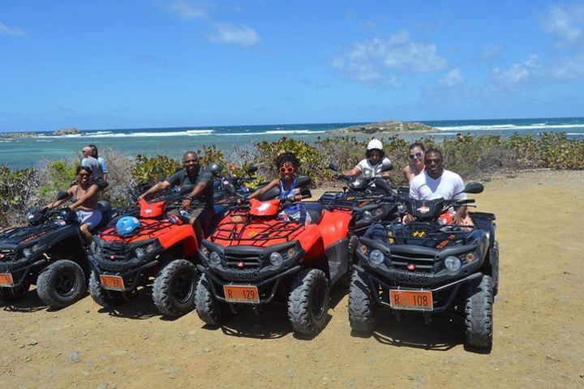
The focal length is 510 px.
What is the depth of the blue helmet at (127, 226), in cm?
587.5
